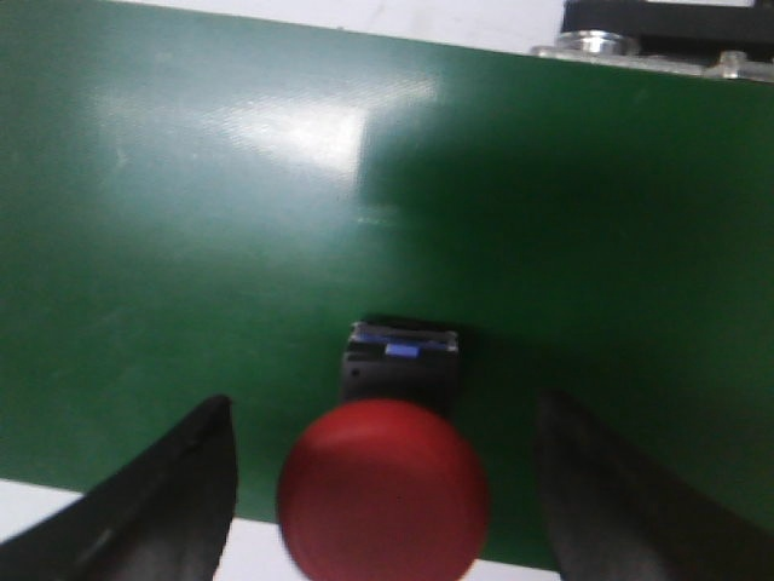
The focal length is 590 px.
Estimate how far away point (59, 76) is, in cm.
17.3
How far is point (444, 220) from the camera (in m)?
0.172
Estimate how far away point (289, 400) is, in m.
0.182
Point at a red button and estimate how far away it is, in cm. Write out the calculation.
Pixel: (382, 499)
Edge pixels: (278, 490), (486, 490)
Size in pixels = 486 − 278 = 208 px
Actual size ≈ 4.2 cm
Distance = focal length × actual size / size in pixels = 590 × 4.2 / 208 = 11.9 cm
